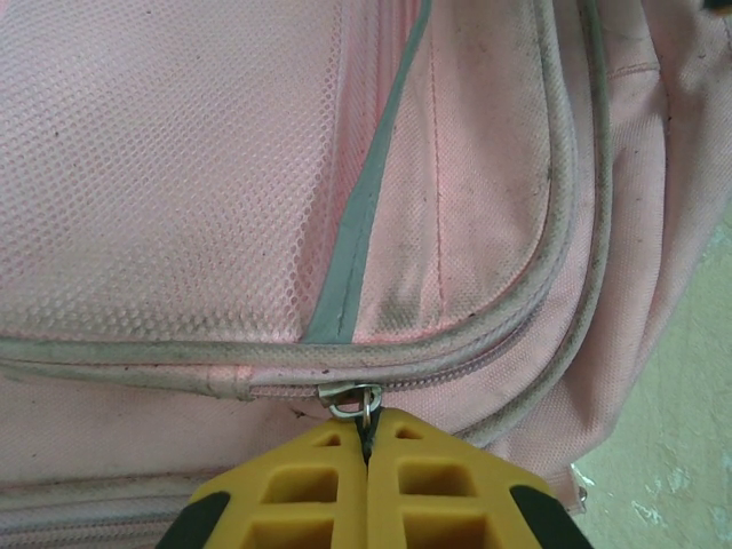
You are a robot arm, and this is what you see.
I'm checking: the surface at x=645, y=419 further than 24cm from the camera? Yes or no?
No.
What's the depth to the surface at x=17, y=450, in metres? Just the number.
0.092
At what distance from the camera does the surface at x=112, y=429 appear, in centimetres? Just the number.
9.6
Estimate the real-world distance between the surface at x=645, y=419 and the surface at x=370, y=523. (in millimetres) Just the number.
166
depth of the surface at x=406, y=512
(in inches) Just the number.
2.3
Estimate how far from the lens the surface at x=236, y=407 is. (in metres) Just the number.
0.098
